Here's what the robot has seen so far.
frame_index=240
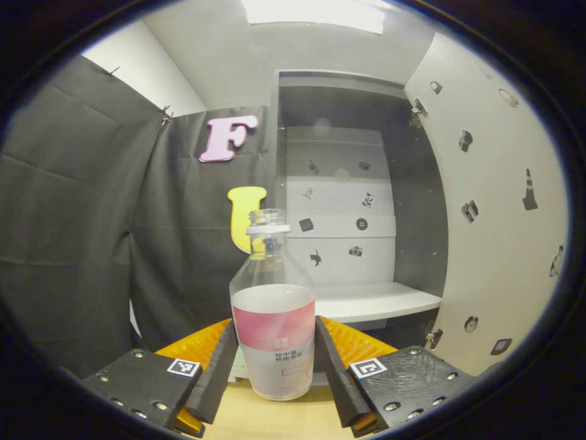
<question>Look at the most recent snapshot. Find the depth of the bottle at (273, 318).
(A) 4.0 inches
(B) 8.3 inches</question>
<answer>(A) 4.0 inches</answer>
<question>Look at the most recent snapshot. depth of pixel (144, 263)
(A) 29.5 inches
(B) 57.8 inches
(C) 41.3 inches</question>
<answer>(A) 29.5 inches</answer>
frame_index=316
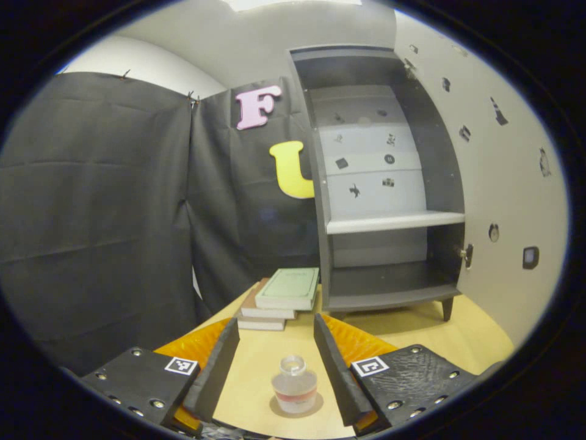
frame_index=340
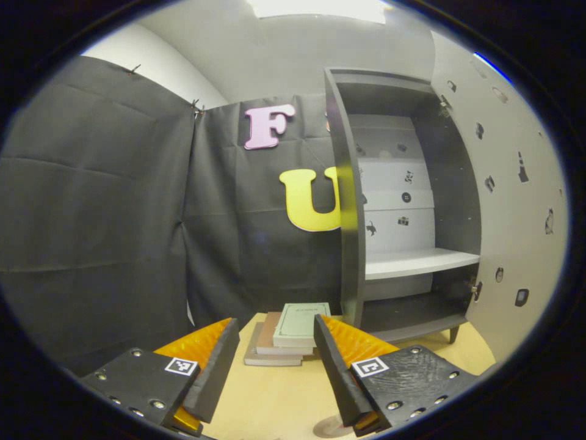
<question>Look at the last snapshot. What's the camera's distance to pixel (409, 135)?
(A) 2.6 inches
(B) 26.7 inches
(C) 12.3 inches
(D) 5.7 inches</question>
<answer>(B) 26.7 inches</answer>
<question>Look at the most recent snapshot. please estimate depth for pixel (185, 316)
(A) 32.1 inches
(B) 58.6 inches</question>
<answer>(A) 32.1 inches</answer>
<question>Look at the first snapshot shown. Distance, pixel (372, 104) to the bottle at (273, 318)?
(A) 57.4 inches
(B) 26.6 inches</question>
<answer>(B) 26.6 inches</answer>
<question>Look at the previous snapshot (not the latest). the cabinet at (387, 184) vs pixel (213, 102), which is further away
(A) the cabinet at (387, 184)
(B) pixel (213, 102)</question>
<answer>(B) pixel (213, 102)</answer>
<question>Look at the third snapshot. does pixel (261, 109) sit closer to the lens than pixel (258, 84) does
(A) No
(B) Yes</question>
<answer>(B) Yes</answer>
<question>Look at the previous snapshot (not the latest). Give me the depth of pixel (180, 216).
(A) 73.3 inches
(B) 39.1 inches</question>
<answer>(B) 39.1 inches</answer>
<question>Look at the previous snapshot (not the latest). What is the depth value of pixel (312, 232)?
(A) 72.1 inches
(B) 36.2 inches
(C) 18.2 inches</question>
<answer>(B) 36.2 inches</answer>
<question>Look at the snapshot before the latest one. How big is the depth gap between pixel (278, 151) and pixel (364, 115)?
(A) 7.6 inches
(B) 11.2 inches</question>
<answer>(B) 11.2 inches</answer>
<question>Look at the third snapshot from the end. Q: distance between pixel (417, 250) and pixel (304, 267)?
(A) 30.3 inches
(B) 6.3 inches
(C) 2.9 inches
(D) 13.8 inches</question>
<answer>(D) 13.8 inches</answer>
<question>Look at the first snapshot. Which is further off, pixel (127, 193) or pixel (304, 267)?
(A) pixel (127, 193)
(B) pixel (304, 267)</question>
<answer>(A) pixel (127, 193)</answer>
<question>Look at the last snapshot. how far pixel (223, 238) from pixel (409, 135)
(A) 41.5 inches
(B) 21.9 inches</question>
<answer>(A) 41.5 inches</answer>
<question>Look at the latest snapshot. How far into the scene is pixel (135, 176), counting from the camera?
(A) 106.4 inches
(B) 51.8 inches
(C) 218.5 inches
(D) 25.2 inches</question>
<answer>(D) 25.2 inches</answer>
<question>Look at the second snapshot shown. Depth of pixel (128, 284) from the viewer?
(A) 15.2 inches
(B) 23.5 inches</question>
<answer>(B) 23.5 inches</answer>
